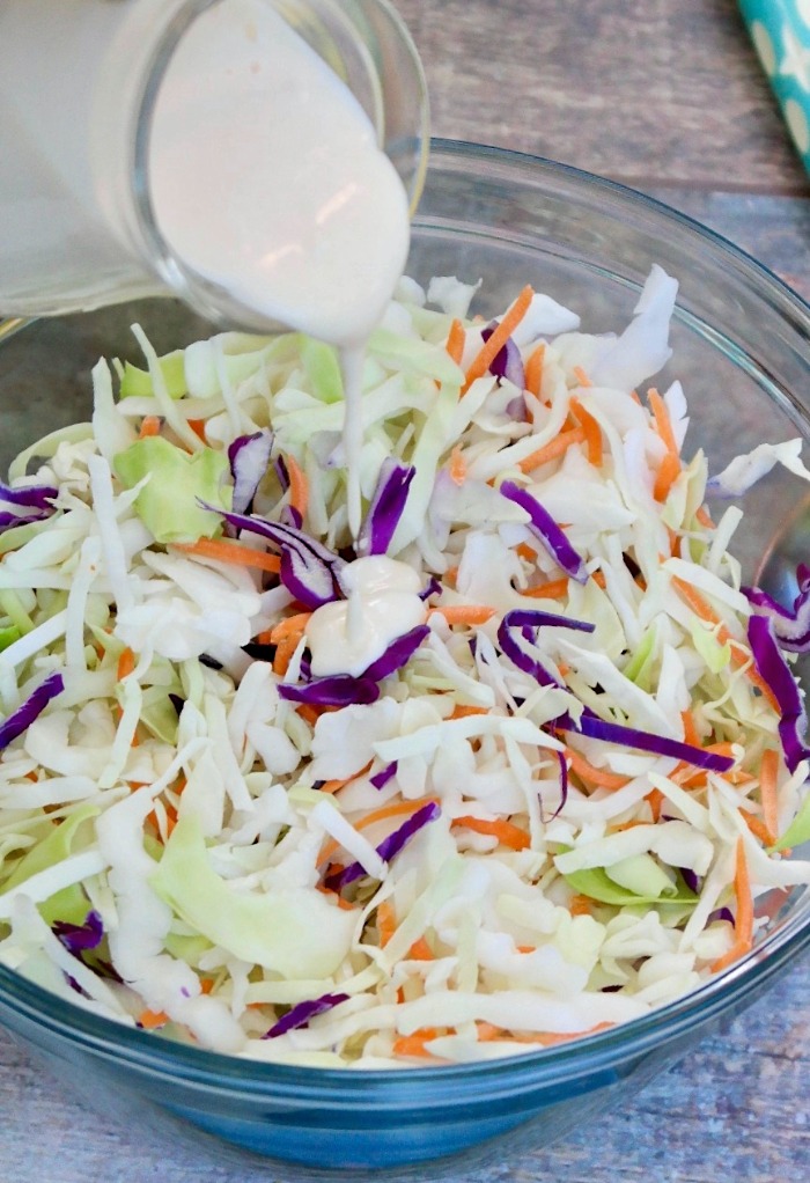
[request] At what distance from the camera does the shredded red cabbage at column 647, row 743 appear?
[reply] 457 millimetres
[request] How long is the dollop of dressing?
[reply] 37 millimetres
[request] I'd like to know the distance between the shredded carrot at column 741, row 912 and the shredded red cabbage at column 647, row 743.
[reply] 49 millimetres
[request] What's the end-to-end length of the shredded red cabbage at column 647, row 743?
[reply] 46 millimetres
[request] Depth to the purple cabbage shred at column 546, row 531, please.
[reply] 480 millimetres
